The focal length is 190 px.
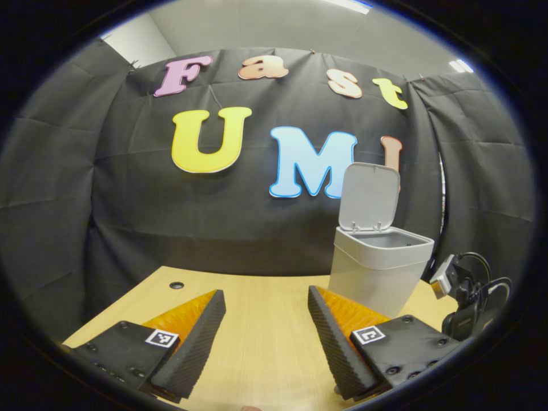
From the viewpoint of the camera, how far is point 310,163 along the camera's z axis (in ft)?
2.15

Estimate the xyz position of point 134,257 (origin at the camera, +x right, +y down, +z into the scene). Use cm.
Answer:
(-63.8, 26.9, 62.5)

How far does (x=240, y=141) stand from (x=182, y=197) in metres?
0.32

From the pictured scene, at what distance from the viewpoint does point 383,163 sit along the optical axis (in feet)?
2.24

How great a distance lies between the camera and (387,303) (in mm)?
258

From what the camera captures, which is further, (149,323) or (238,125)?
(238,125)

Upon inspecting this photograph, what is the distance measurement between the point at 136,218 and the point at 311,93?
0.97m

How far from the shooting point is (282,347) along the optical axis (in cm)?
30.3

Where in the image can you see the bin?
[381, 268]

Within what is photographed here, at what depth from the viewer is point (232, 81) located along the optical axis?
24.25 inches

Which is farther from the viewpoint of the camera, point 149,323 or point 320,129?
point 320,129

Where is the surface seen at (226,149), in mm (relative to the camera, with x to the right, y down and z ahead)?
(-171, -234, 628)

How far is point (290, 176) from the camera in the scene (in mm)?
653

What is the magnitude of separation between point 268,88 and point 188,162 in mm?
486

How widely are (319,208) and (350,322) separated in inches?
23.96

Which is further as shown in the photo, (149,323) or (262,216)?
(262,216)

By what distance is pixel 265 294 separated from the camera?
0.56 meters

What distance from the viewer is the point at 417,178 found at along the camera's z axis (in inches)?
26.35
